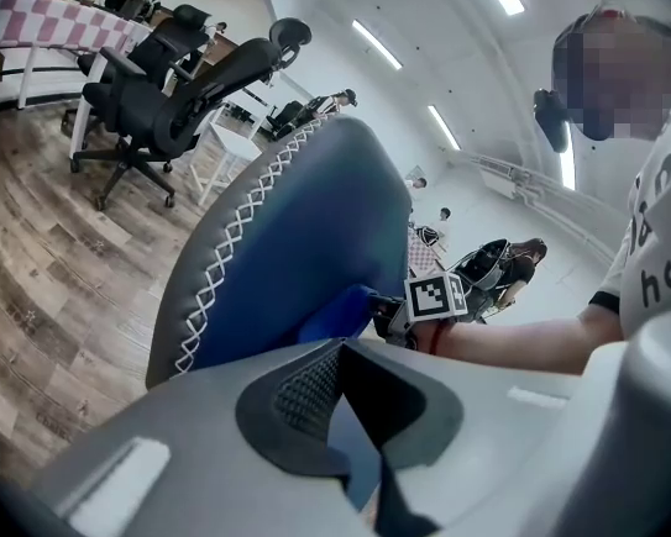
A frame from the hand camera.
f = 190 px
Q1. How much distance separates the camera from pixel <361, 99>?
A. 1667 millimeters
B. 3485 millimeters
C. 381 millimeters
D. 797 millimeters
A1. B

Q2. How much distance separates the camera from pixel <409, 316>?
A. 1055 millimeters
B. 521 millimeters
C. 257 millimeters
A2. C

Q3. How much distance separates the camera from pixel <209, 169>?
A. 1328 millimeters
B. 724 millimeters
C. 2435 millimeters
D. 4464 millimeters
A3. A

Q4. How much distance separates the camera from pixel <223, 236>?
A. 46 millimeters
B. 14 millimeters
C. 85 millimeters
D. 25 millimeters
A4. C

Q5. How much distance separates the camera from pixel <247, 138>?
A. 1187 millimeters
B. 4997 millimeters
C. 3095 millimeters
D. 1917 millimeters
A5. A

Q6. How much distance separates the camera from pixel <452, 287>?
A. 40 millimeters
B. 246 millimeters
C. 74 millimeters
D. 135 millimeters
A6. B

